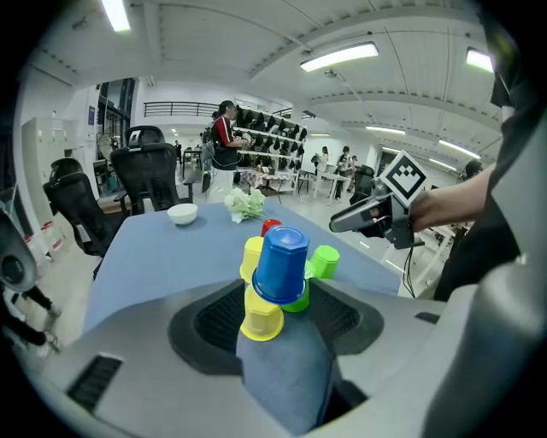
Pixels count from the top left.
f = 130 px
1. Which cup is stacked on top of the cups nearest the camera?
The blue cup
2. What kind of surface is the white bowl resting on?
A blue-grey tabletop
3. Estimate the true distance between point (272, 146) and the green cup seen at (303, 299). Tell me briefly.
About 3.06 metres.
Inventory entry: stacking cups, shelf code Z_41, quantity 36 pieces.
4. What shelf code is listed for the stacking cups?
The shelf code listed for the stacking cups is Z_41.
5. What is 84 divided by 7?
84 divided by 7 is 12.
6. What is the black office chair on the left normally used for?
It is normally used for sitting on, often at a desk.
7. Compared with point (272, 146), is the green cup seen at (303, 299) closer to the camera? True or false?
true
